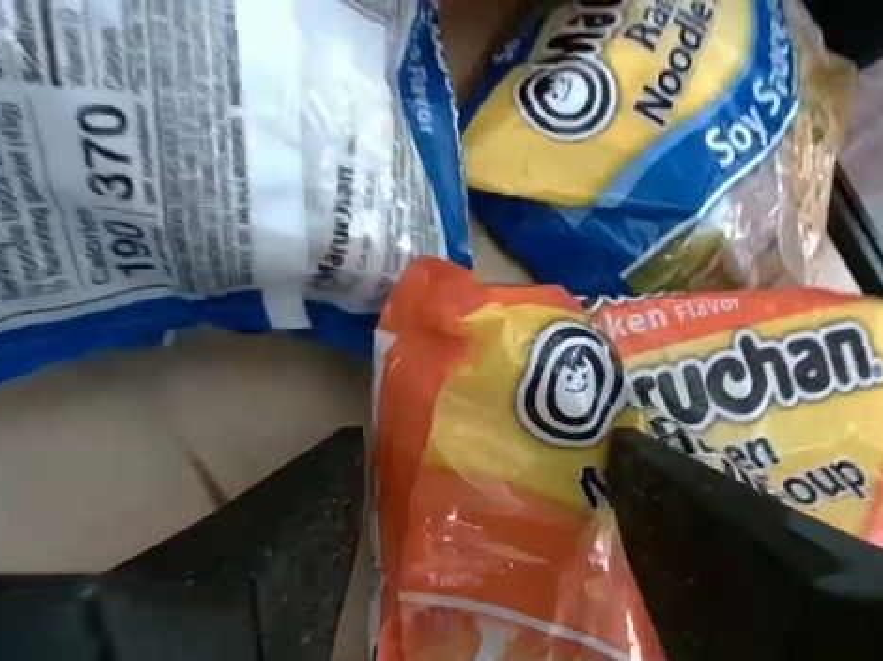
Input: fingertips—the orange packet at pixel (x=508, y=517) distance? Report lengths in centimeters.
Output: About 1.3cm
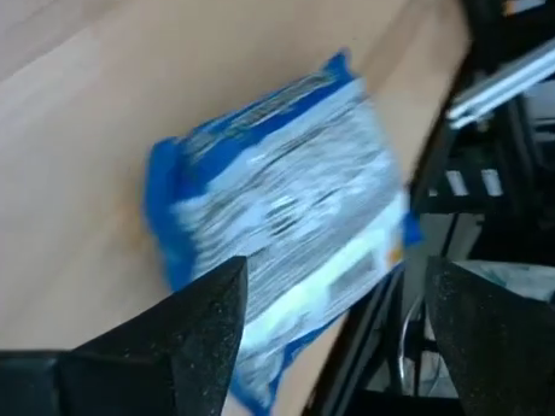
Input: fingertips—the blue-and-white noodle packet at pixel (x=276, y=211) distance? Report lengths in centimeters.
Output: About 3.2cm
